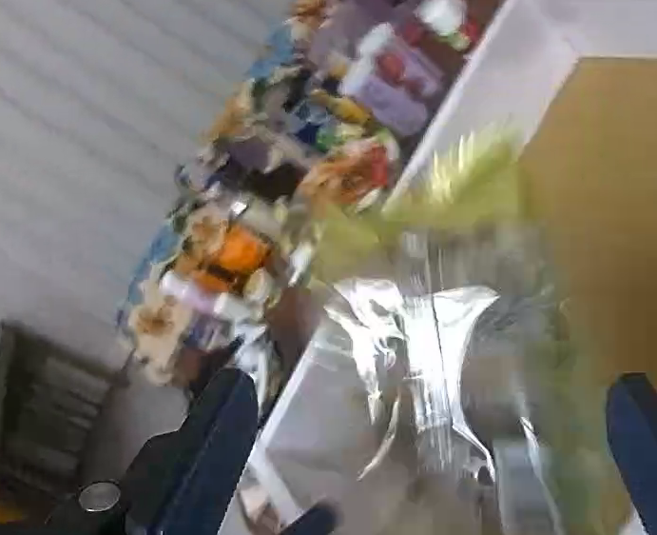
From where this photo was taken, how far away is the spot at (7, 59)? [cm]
253 cm
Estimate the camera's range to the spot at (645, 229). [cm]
44 cm
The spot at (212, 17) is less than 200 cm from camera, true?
no
